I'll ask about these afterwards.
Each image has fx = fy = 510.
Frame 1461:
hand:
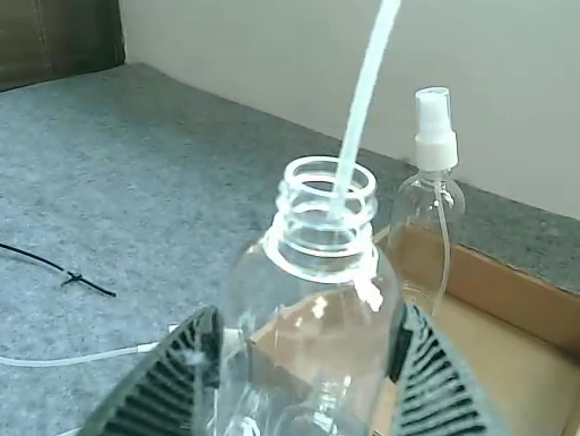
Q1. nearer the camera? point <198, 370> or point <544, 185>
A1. point <198, 370>

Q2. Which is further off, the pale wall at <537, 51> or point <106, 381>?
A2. the pale wall at <537, 51>

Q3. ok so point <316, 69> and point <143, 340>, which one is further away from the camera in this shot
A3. point <316, 69>

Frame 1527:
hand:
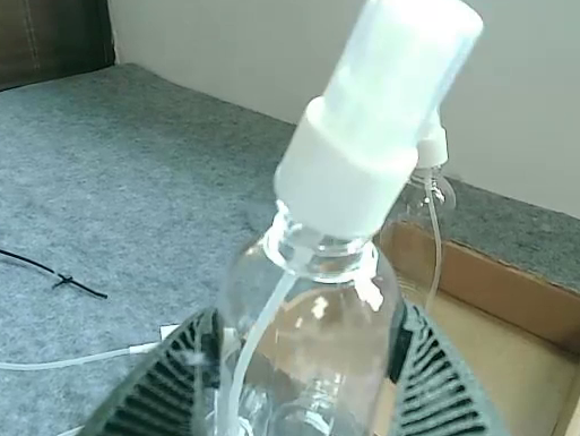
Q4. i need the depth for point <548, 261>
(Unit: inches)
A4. around 15.2 inches

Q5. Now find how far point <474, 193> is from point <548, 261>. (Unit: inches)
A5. around 4.2 inches

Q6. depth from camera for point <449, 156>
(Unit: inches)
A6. around 19.2 inches

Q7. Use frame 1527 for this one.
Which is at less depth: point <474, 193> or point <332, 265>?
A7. point <332, 265>

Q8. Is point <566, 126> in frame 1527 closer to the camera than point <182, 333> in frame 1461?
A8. nope

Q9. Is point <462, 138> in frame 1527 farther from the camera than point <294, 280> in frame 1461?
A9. yep

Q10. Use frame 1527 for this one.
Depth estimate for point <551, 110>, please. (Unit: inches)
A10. around 16.3 inches

